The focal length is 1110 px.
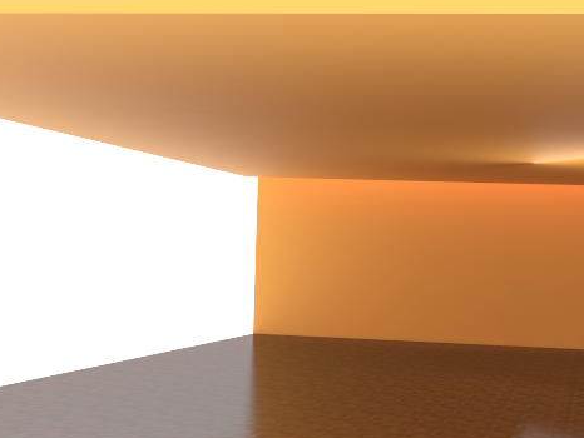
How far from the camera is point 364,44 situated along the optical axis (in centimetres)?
415

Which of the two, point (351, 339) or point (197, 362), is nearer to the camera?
point (197, 362)

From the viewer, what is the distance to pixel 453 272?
1188 cm

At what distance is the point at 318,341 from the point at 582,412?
521 centimetres

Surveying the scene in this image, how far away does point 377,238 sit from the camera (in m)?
12.1

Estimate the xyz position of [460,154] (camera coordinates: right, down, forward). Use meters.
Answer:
(1.27, -0.49, 8.36)

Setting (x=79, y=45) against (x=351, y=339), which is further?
(x=351, y=339)

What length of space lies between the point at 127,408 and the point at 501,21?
3.73 meters

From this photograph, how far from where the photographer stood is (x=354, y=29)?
3.88 m

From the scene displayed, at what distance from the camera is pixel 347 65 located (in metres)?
4.64

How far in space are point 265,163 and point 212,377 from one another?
2.57 m

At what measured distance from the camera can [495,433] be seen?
581 centimetres

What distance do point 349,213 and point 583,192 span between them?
2550 mm

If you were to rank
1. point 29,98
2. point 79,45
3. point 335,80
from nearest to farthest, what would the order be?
point 79,45 < point 335,80 < point 29,98

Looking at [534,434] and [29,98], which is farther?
[29,98]

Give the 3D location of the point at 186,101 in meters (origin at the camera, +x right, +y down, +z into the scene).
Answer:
(-0.55, -0.62, 6.08)

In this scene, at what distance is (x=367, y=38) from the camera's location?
403 centimetres

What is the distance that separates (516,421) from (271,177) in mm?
6101

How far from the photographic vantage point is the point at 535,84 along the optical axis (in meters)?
4.86

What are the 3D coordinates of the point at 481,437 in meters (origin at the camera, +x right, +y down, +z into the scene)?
(0.99, 1.14, 5.68)

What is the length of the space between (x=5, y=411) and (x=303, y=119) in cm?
235

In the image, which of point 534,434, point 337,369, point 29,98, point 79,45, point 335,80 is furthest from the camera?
point 337,369

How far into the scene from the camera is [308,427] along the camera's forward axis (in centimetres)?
592
